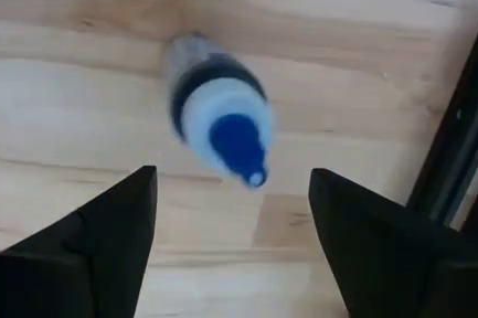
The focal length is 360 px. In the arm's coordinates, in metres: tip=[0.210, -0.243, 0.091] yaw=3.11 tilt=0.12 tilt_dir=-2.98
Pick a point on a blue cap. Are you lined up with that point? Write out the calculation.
Blue cap: at (222, 123)
Going straight down, the gripper lands at: (198, 92)
Gap right in the image ≈ -0.004 m
Gap up in the image ≈ 0.017 m (measured in the arm's xy plane; from this camera angle, the point appears below the landing spot)
Image right, in the arm's axes = (cos(yaw), sin(yaw)) = (cos(3.11), sin(3.11)) = (-1.000, 0.032)
Image up, in the arm's axes = (-sin(yaw), cos(yaw)) = (-0.032, -1.000)
Move = gap right · image right + gap up · image up = -0.004 · (-1.000, 0.032) + 0.017 · (-0.032, -1.000) = (0.003, -0.017) m
Goal = tip + move = (0.210, -0.243) + (0.003, -0.017) = (0.213, -0.260) m
Length of the move = √(0.003² + (-0.017)²) = 0.017 m
Lined up (within 0.02 m)? 0.017 < 0.02, so yes
